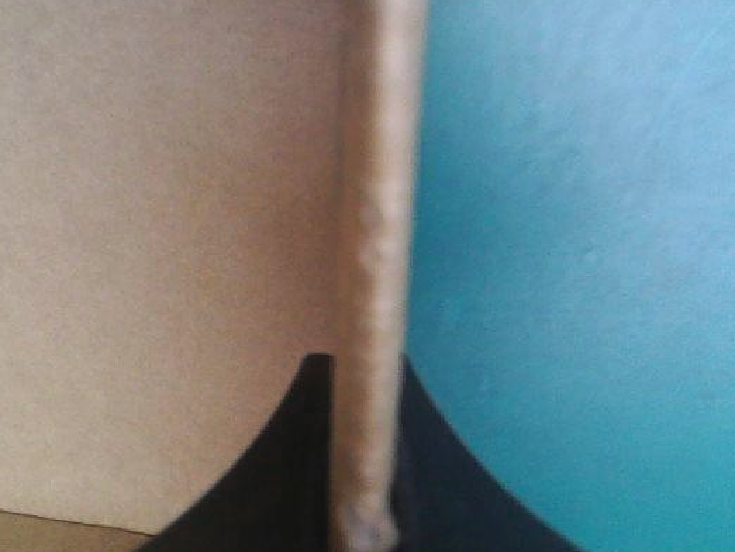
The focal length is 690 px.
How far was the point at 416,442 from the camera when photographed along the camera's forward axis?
0.091m

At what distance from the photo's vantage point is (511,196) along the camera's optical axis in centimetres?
17.0

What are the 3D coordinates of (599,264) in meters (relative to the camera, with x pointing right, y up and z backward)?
(0.057, 0.003, -0.174)

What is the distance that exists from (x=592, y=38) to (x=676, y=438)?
0.103 metres

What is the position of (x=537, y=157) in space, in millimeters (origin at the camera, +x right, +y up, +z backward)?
(40, 28, -166)

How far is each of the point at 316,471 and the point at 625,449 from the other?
5.02 inches

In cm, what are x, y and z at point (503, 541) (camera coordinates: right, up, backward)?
(1.3, -2.6, -7.1)

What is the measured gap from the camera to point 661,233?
0.170 m

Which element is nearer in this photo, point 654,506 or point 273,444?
point 273,444

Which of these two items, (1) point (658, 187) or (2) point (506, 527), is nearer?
(2) point (506, 527)

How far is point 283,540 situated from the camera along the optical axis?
0.069m

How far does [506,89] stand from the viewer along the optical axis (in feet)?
0.525

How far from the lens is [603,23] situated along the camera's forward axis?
15.3 cm

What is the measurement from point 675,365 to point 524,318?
0.125 feet

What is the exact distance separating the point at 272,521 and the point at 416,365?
0.371 feet

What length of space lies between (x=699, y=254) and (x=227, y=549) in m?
0.142

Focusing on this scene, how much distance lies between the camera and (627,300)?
0.176 m

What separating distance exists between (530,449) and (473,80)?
3.81 inches

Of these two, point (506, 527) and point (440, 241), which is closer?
point (506, 527)

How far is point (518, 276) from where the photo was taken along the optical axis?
17.7cm

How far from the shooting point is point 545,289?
17.7cm
